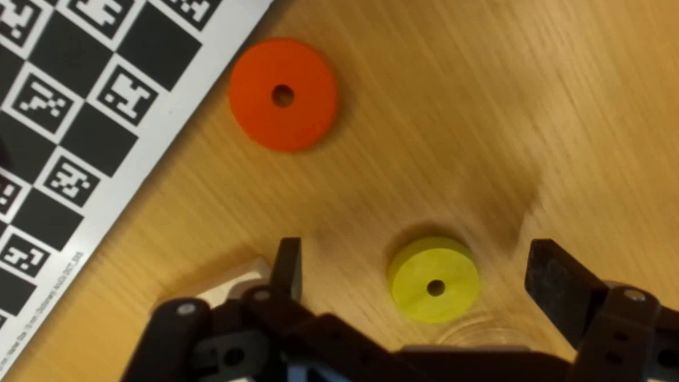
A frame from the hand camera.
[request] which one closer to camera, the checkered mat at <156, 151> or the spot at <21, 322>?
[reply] The checkered mat at <156, 151>.
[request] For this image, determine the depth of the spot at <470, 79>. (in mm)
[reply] 149 millimeters.
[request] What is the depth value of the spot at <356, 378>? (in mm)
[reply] 79 millimeters.
